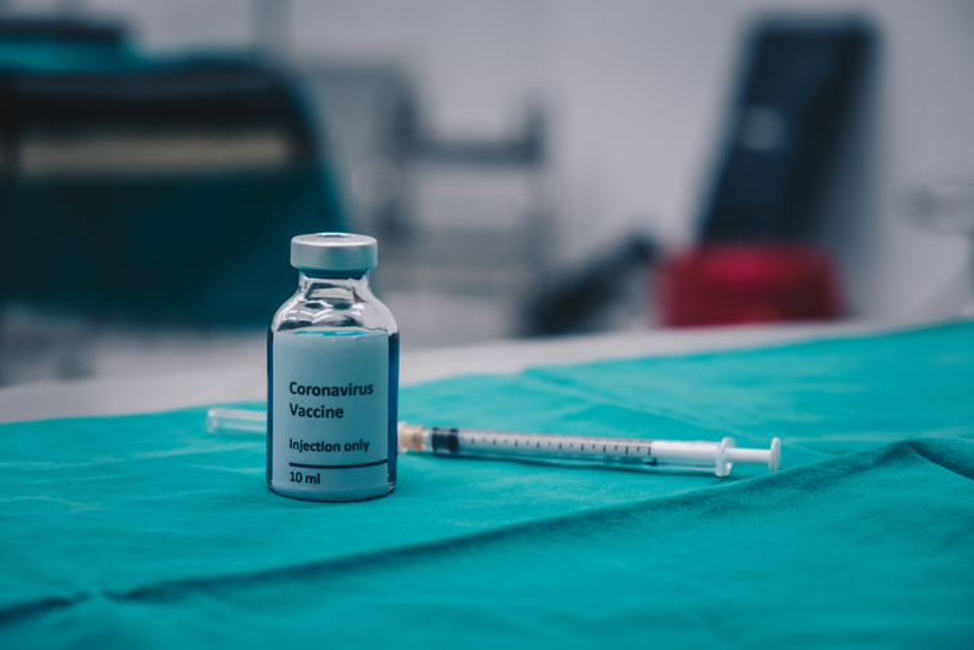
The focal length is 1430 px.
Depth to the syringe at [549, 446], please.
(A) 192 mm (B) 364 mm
B
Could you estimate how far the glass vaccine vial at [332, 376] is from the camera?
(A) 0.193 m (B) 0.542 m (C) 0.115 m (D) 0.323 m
D
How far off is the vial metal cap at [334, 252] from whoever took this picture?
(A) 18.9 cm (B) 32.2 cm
B
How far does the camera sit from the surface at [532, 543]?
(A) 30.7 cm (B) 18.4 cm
A
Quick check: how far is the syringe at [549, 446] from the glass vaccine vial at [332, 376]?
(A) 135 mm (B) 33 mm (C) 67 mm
C
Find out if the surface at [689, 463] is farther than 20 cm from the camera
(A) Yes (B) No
A
